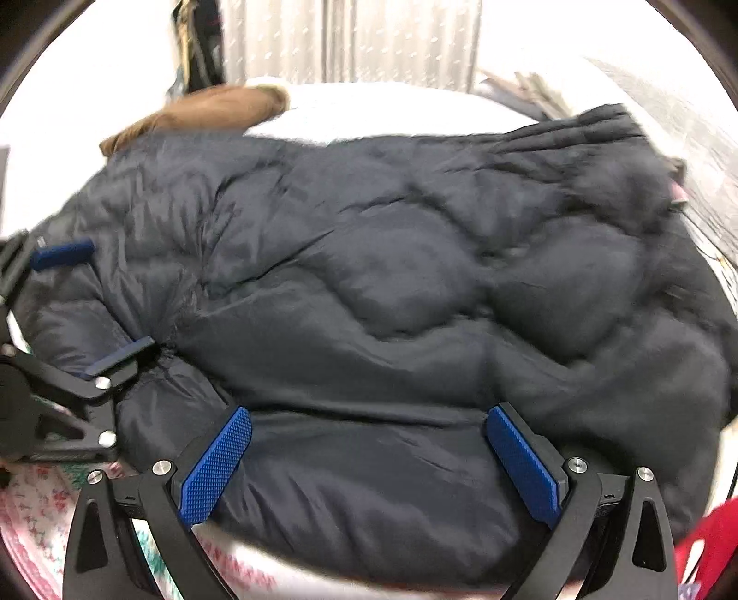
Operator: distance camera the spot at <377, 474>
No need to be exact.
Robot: 8 cm
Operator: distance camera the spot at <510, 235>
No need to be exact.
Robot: 13 cm
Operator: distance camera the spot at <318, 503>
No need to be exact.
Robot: 8 cm
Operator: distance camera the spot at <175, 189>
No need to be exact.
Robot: 16 cm
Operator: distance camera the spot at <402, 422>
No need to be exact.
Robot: 10 cm
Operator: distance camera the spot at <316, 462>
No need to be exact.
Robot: 9 cm
